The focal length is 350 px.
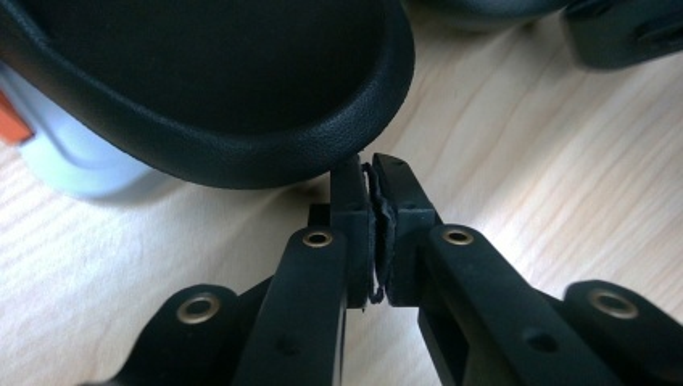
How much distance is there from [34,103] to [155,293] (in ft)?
0.238

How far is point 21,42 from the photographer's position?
0.239 feet

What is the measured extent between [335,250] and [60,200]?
4.07 inches

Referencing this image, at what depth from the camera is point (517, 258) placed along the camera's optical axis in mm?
124

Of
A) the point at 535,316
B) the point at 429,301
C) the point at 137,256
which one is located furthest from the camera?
the point at 137,256

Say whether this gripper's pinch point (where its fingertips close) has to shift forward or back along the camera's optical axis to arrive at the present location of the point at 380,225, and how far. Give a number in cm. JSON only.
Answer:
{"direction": "back", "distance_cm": 2.2}

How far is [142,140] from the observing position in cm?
7.5

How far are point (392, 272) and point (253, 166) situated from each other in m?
0.039

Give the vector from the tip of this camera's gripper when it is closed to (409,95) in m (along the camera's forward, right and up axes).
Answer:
(0.028, 0.022, 0.033)

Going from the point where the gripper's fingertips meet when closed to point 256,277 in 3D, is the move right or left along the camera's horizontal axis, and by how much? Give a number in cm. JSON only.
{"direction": "left", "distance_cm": 3.3}

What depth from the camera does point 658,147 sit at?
14.0 centimetres

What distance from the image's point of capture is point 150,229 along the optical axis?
0.116m

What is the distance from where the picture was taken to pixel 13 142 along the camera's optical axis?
10.5cm

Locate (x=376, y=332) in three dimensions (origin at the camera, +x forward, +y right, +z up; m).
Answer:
(0.114, 0.011, -0.046)

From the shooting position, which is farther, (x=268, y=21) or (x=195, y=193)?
(x=195, y=193)

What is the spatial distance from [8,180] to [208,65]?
0.299 ft

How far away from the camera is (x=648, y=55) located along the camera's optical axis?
0.110 meters

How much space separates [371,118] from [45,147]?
10.4 centimetres

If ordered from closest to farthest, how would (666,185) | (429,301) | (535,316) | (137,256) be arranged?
(535,316) → (429,301) → (137,256) → (666,185)

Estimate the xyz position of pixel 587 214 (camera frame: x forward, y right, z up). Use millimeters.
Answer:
(130, 92, -8)

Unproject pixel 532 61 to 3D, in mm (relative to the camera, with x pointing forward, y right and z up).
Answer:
(144, 79, 55)

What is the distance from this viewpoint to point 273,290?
0.198 ft

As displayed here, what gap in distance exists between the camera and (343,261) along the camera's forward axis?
0.221ft

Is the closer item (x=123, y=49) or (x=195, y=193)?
(x=123, y=49)

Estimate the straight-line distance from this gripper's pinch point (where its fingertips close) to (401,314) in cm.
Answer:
4.8

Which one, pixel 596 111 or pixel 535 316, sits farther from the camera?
pixel 596 111

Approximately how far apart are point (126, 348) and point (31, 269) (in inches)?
1.57
